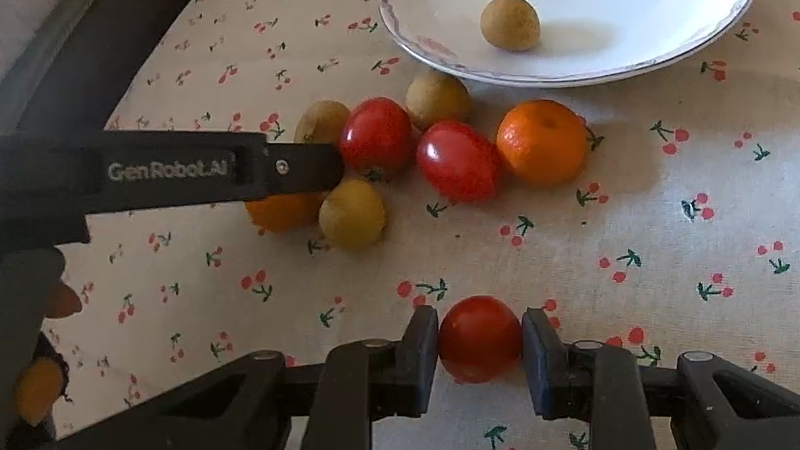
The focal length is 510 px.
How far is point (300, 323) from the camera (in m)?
0.197
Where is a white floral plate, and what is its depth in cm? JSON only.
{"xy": [663, 16], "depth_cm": 20.9}
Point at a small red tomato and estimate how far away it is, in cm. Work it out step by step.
Location: (480, 337)
Opposite edges: (479, 296), (479, 383)
Apparent size = 383 − 296 = 87 px
True size ≈ 2.4 cm
Depth = focal length × true size ÷ apparent size = 510 × 2.4 ÷ 87 = 14.1 cm
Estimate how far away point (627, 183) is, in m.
0.186
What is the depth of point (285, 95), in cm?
25.9
